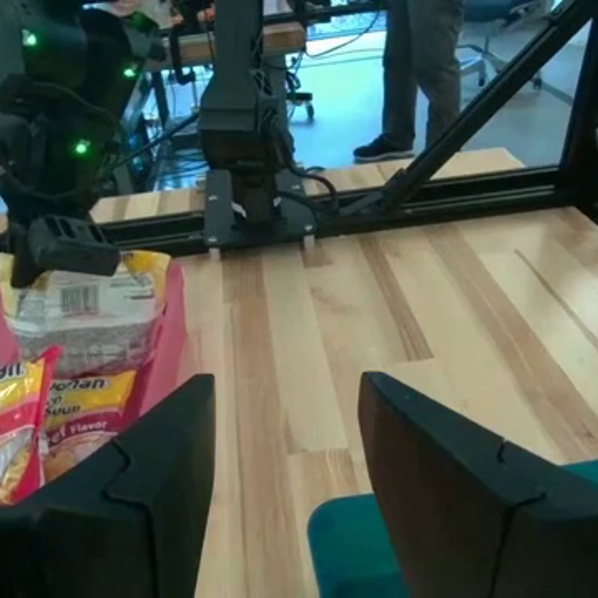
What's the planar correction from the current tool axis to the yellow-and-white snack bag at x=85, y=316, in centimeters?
Left 13cm; down 9cm.
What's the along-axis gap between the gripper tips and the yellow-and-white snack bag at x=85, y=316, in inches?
About 11in.
